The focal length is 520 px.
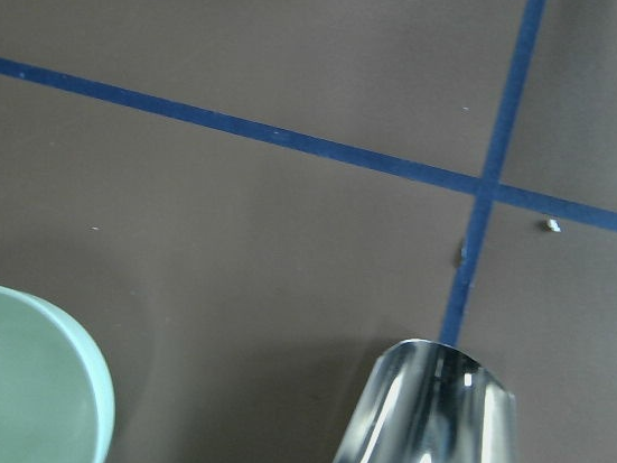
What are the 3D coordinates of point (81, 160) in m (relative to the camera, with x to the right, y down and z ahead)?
(-0.138, -0.043, 0.311)

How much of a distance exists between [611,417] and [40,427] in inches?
12.66

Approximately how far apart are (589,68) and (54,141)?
31.5 cm

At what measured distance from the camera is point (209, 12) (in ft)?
1.017

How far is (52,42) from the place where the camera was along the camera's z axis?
1.038 feet

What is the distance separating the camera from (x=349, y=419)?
0.291 meters

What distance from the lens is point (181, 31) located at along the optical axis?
0.311m

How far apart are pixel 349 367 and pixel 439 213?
0.100 m

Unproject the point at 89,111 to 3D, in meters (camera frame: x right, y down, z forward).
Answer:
(-0.134, -0.073, 0.312)

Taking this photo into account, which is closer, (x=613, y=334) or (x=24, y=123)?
(x=613, y=334)

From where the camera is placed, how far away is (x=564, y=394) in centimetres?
28.3

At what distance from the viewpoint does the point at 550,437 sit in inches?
11.13

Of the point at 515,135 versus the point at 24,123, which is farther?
the point at 24,123

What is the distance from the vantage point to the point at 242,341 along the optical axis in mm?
298

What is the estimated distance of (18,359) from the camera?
11.89 inches

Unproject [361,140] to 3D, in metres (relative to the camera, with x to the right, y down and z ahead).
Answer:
(0.030, -0.052, 0.299)

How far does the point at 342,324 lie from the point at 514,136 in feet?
0.469

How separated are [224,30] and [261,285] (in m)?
0.153

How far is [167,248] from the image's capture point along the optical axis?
0.304m

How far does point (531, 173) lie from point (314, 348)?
0.510 feet
